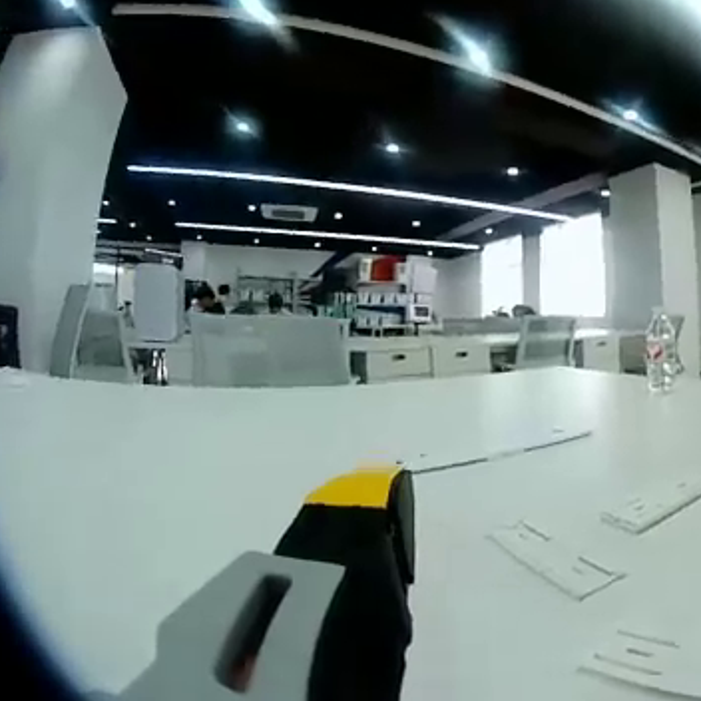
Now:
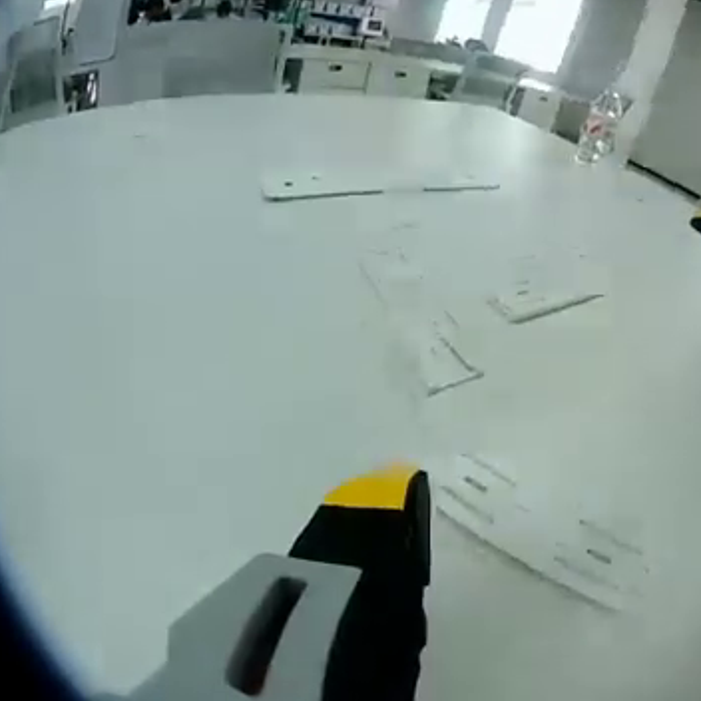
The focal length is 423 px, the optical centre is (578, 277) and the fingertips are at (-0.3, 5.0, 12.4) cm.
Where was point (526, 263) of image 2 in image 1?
[634, 484]
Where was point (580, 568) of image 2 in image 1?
out of view
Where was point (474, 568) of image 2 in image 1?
out of view
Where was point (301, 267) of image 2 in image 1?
[431, 525]
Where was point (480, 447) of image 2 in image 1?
[636, 625]
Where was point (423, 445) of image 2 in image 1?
[582, 635]
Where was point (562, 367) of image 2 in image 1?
[693, 552]
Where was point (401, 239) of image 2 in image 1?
[515, 494]
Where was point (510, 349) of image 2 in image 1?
[643, 552]
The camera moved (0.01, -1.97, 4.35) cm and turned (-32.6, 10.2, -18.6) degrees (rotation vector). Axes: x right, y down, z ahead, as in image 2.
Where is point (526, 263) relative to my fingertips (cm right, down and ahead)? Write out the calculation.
Match in image 1: (634, 484)
Lens distortion: too large to triangulate
Depth by eye ≈ 36.8 cm
Right of the camera = (x − centre x) × depth ÷ focal length = (526 − 578) × 36.8 ÷ 423 = -4.5 cm
Down from the camera = (y − centre y) × depth ÷ focal length = (263 − 277) × 36.8 ÷ 423 = -1.2 cm
From the fingertips = (right, down, depth) − fingertips = (-4.5, -1.2, 36.8) − (-0.3, 5.0, 12.4) = (-4.2, -6.2, 24.4) cm
Between the fingers? no
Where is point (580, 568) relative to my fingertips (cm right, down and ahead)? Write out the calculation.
Match in image 1: out of view, so can't triangulate
Depth by eye ≈ 14.4 cm
Right of the camera ≈ 0.1 cm
Down from the camera ≈ 12.0 cm
From the fingertips = (right, down, depth) − fingertips = (0.1, 12.0, 14.4) − (-0.3, 5.0, 12.4) = (0.4, 7.0, 2.0) cm
Between the fingers? no
